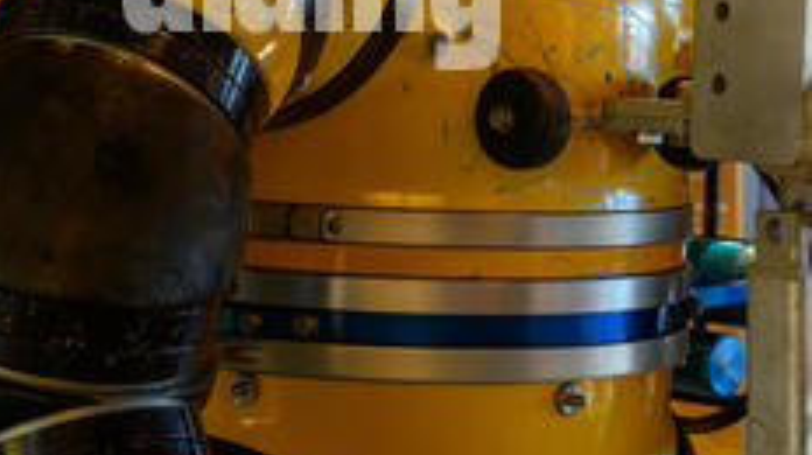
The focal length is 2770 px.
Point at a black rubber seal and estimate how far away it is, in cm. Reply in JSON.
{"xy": [43, 327], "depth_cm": 274.5}
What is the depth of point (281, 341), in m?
3.229
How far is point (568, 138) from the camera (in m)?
3.208
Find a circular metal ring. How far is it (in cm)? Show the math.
Pixel: (467, 225)
Opposite edges: (250, 222), (687, 229)
Size in the image = √((687 - 250)² + (229 - 222)²) = 437 px
True size ≈ 50.7 cm
Distance = focal length · true size / size in the image = 2770 · 50.7 / 437 = 321.4 cm
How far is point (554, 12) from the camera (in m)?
3.230
